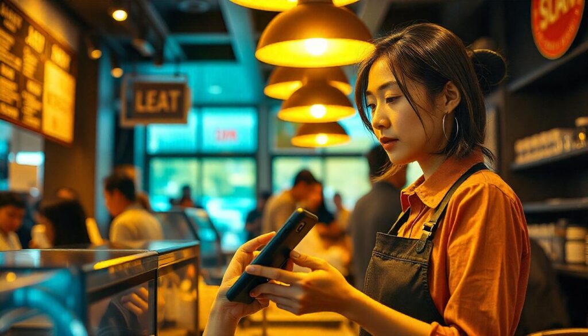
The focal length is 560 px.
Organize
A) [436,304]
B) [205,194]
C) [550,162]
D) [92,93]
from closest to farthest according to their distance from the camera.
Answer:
[436,304] → [550,162] → [92,93] → [205,194]

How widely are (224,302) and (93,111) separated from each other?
5.36m

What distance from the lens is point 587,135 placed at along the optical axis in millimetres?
3467

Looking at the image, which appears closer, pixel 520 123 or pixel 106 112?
pixel 520 123

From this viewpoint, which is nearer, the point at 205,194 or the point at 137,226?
the point at 137,226

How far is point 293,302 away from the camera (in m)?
1.04

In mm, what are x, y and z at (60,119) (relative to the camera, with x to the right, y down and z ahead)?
(-2195, -454, 5305)

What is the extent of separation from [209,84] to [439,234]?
8.95m

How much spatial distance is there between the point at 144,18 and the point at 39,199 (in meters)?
3.28

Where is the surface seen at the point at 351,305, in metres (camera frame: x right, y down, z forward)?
(0.11, 0.26, 1.06)

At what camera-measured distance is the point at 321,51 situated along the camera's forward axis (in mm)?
2367

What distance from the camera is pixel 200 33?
7.01 metres

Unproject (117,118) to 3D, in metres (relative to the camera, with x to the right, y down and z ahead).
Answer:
(-3.47, -0.98, 11.07)

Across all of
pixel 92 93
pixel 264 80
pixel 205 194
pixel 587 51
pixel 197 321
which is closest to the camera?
pixel 197 321

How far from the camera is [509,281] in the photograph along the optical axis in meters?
1.08

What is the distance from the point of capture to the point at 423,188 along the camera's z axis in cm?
134

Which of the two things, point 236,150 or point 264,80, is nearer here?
point 264,80

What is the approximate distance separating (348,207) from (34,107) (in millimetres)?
8016

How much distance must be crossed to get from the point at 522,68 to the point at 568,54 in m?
1.12

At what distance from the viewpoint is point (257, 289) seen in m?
1.09

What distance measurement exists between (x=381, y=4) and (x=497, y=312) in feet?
15.0

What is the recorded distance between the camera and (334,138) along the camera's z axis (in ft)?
12.4

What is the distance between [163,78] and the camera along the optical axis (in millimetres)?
6449
